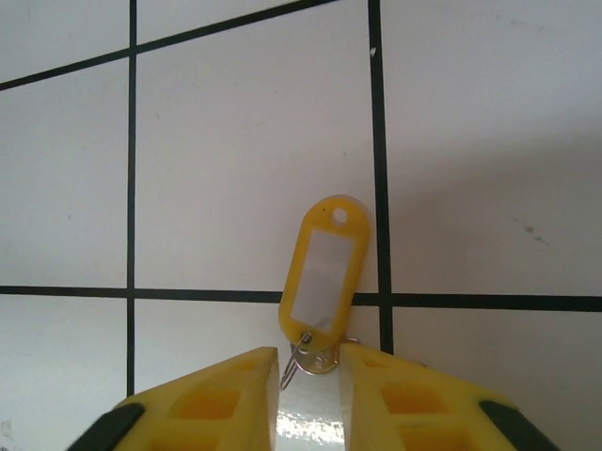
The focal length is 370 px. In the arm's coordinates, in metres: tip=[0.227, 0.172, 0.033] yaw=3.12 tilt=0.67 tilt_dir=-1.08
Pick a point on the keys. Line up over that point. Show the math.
Keys: pixel (323, 277)
Going straight down, the gripper lands at: (335, 348)
Error right in the image ~ -0.003 m
Error up in the image ~ 0.022 m
Image right, in the arm's axes = (cos(yaw), sin(yaw)) = (cos(3.12), sin(3.12)) = (-1.000, 0.022)
Image up, in the arm's axes = (-sin(yaw), cos(yaw)) = (-0.022, -1.000)
Move = error right * image right + error up * image up = -0.003 * (-1.000, 0.022) + 0.022 * (-0.022, -1.000) = (0.003, -0.022) m
Target = tip + move = (0.227, 0.172) + (0.003, -0.022) = (0.230, 0.150) m
Length of the move = sqrt(0.003**2 + (-0.022)**2) = 0.022 m
Lined up to begin with (within 0.02 m)? 0.022 >= 0.02, so no
